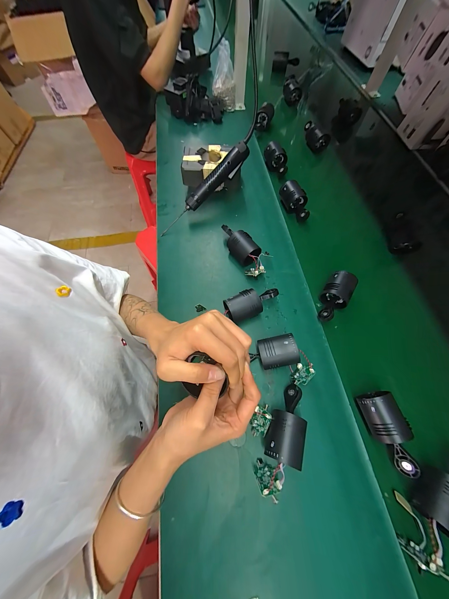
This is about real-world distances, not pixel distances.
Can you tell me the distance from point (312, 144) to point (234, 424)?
867 millimetres

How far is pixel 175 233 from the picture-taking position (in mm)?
531

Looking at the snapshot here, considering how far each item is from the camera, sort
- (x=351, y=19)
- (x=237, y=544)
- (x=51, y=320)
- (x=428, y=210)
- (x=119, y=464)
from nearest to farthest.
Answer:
(x=51, y=320) < (x=119, y=464) < (x=237, y=544) < (x=428, y=210) < (x=351, y=19)

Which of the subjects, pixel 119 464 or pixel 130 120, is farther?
pixel 130 120

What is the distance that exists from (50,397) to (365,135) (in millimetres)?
1534

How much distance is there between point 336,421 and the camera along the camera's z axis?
346 mm

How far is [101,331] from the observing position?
26.1 cm

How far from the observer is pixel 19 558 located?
140 mm

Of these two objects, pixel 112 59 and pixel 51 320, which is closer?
pixel 51 320

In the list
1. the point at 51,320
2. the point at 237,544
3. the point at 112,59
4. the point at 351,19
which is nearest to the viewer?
the point at 51,320

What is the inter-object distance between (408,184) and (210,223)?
2.378 feet

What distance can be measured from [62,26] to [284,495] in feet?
7.04

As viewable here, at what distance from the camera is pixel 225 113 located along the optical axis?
2.488ft

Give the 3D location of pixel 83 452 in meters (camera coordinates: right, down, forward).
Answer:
(-0.139, 0.151, 0.194)

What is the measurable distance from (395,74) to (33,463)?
164.4cm

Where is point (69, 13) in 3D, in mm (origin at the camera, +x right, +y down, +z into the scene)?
(-589, -1083, 746)

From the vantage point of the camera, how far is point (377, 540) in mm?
291

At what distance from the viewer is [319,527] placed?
0.30 m

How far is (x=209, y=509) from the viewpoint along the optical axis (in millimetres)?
304

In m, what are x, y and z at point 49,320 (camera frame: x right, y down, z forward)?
(-0.189, 0.022, 0.212)

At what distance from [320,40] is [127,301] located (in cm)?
209.2

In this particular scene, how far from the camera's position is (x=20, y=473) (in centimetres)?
15.5
